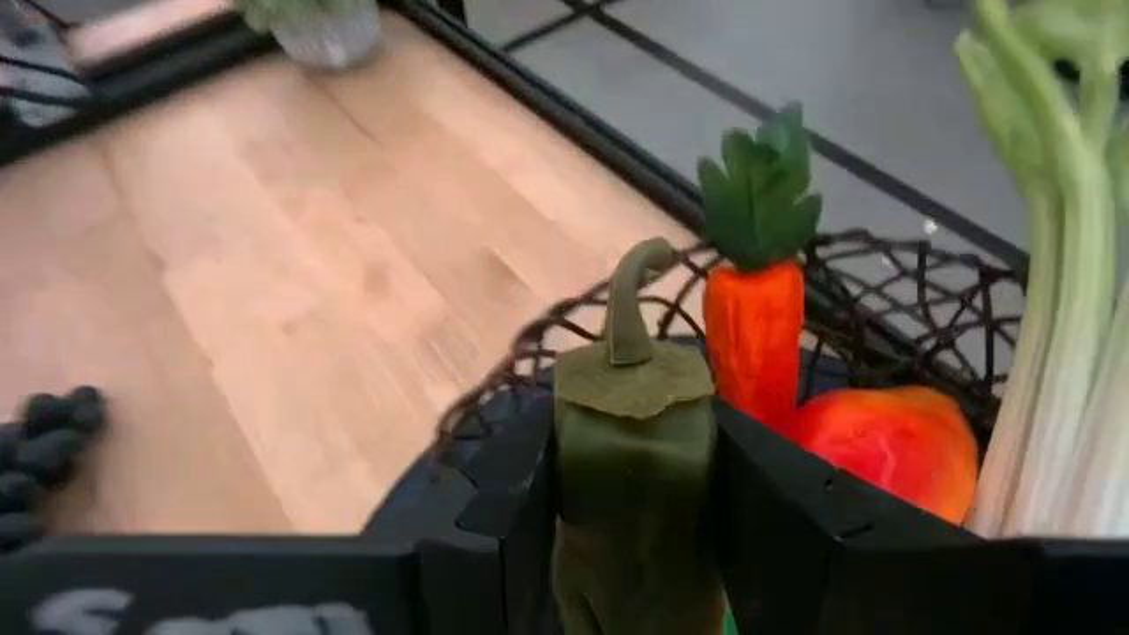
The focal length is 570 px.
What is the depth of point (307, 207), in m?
0.420
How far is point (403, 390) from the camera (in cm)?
33.2
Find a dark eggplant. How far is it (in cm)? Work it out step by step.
Position in the image: (630, 477)
Opposite edges: (556, 436), (715, 436)
Size in pixels = 715 - 556 = 159 px
True size ≈ 2.4 cm
Distance from the camera = focal length × true size / size in pixels = 570 × 2.4 / 159 = 8.6 cm
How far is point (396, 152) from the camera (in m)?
0.448
